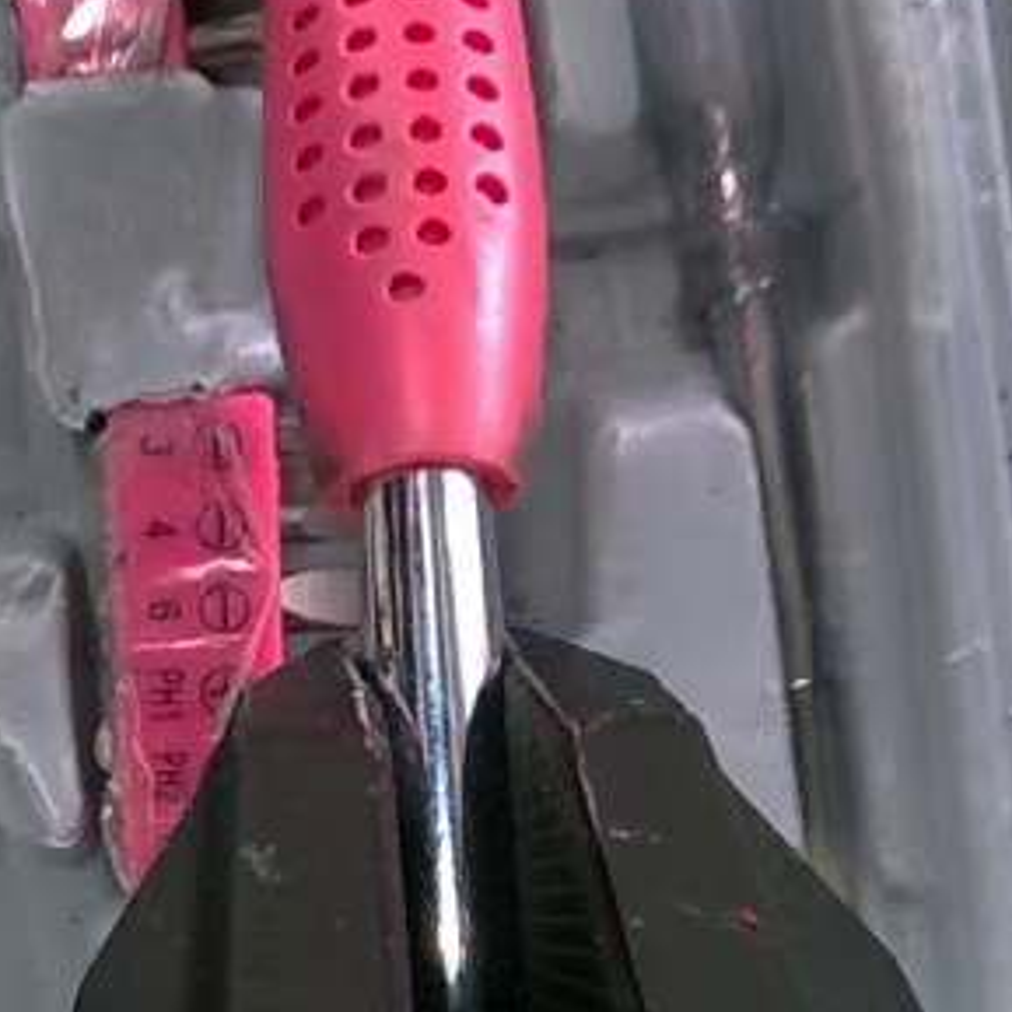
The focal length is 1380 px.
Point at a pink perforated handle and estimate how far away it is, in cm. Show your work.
Pixel: (404, 145)
Endpoints: (267, 114), (533, 112)
Span in pixels = sqrt((533 - 267)**2 + (114 - 112)**2) = 266 px
Actual span ~ 2.2 cm
Distance from the camera = focal length * actual span / span in pixels = 1380 * 2.2 / 266 = 11.4 cm
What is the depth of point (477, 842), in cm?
8.9
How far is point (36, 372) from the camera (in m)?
0.130
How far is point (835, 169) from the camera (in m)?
0.126
